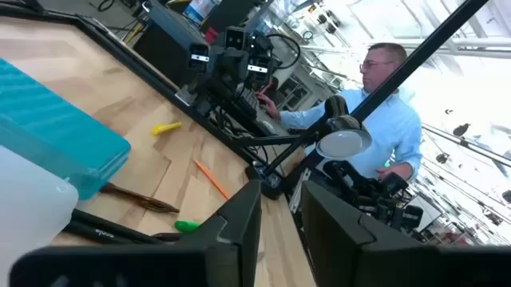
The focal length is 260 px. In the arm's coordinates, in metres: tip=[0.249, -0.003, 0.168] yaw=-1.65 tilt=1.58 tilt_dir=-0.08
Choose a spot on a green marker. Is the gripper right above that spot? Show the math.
Green marker: pixel (185, 226)
Going straight down, the gripper lands: below the picture
Error right in the picture ≈ 0.025 m
Error up in the picture ≈ 0.166 m
Picture right, in the arm's axes = (cos(yaw), sin(yaw)) = (cos(-1.65), sin(-1.65)) = (-0.079, -0.997)
Picture up, in the arm's axes = (-sin(yaw), cos(yaw)) = (0.997, -0.079)
Move = error right × picture right + error up × picture up = 0.025 × (-0.079, -0.997) + 0.166 × (0.997, -0.079) = (0.164, -0.038) m
Target = tip + move = (0.249, -0.003) + (0.164, -0.038) = (0.413, -0.041) m
Distance to move = √(0.164² + (-0.038)²) = 0.168 m
Lined up (within 0.02 m)? 0.168 ≥ 0.02, so no
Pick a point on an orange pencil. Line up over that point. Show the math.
Orange pencil: pixel (204, 170)
Going straight down, the gripper lands: below the picture
Error right in the picture ≈ 0.016 m
Error up in the picture ≈ 0.307 m
Picture right, in the arm's axes = (cos(yaw), sin(yaw)) = (cos(-1.65), sin(-1.65)) = (-0.079, -0.997)
Picture up, in the arm's axes = (-sin(yaw), cos(yaw)) = (0.997, -0.079)
Move = error right × picture right + error up × picture up = 0.016 × (-0.079, -0.997) + 0.307 × (0.997, -0.079) = (0.305, -0.040) m
Target = tip + move = (0.249, -0.003) + (0.305, -0.040) = (0.554, -0.043) m
Distance to move = √(0.305² + (-0.040)²) = 0.308 m
Lined up before the move (within 0.02 m)? 0.308 ≥ 0.02, so no
